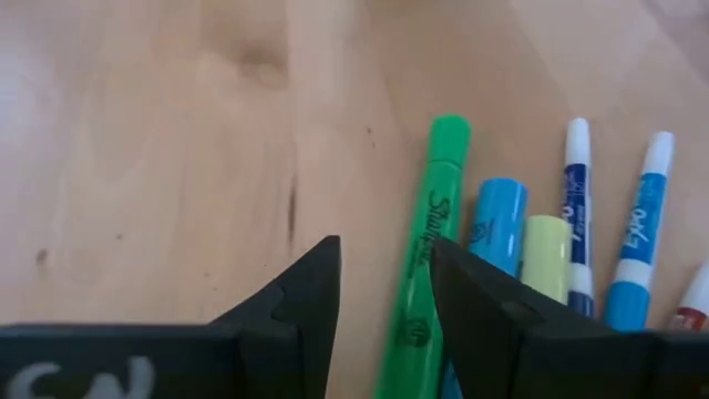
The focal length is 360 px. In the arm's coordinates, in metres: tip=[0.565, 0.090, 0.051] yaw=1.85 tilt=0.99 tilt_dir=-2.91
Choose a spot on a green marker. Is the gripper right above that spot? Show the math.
Green marker: pixel (410, 372)
Spot straight below the gripper: (379, 293)
Offset right in the picture ≈ 0.006 m
Offset up in the picture ≈ -0.029 m
Picture right, in the arm's axes = (cos(yaw), sin(yaw)) = (cos(1.85), sin(1.85)) = (-0.276, 0.961)
Picture up, in the arm's axes = (-sin(yaw), cos(yaw)) = (-0.961, -0.276)
Move = offset right · picture right + offset up · picture up = 0.006 · (-0.276, 0.961) + (-0.029) · (-0.961, -0.276) = (0.026, 0.014) m
New position = tip + move = (0.565, 0.090) + (0.026, 0.014) = (0.591, 0.104) m
Distance to move = √(0.026² + 0.014²) = 0.030 m
Lined up (within 0.02 m)? 0.030 ≥ 0.02, so no
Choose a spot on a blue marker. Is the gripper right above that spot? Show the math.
Blue marker: pixel (628, 294)
Spot straight below the gripper: (379, 293)
Offset right in the picture ≈ 0.091 m
Offset up in the picture ≈ 0.000 m
Picture right, in the arm's axes = (cos(yaw), sin(yaw)) = (cos(1.85), sin(1.85)) = (-0.276, 0.961)
Picture up, in the arm's axes = (-sin(yaw), cos(yaw)) = (-0.961, -0.276)
Move = offset right · picture right + offset up · picture up = 0.091 · (-0.276, 0.961) + 0.000 · (-0.961, -0.276) = (-0.025, 0.087) m
New position = tip + move = (0.565, 0.090) + (-0.025, 0.087) = (0.540, 0.177) m
Distance to move = √((-0.025)² + 0.087²) = 0.091 m
Lined up (within 0.02 m)? 0.091 ≥ 0.02, so no
